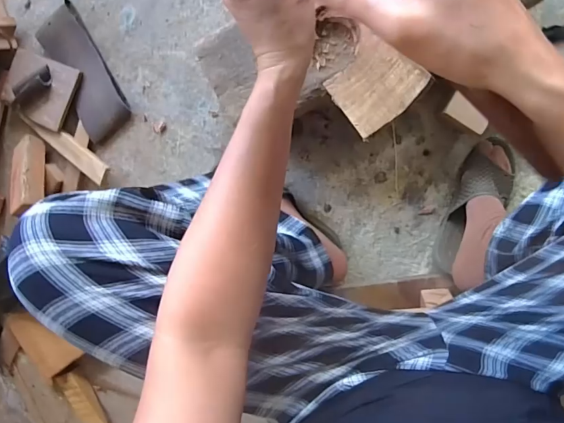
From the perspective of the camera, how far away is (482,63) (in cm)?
17.2

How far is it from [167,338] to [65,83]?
60.6 cm

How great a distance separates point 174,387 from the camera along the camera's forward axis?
0.237 meters

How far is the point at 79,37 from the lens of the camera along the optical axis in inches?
26.20

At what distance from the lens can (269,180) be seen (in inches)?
12.05

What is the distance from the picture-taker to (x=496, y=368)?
0.314 m

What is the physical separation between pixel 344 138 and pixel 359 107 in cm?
16.3

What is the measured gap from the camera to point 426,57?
0.180 meters

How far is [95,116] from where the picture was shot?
68.0cm

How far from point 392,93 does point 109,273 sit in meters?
0.365

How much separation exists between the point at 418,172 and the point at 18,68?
0.788m

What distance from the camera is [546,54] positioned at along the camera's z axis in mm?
164

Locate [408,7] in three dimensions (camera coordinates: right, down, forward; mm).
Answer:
(59, -98, 174)

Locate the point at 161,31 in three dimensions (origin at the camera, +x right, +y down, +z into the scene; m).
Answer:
(-0.218, -0.311, 0.662)

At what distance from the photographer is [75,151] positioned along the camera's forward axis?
69.4 centimetres

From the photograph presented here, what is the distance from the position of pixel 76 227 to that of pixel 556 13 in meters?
0.746

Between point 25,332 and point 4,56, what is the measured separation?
0.578 metres

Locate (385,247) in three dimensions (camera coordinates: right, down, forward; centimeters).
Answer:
(16.7, 5.9, 65.6)
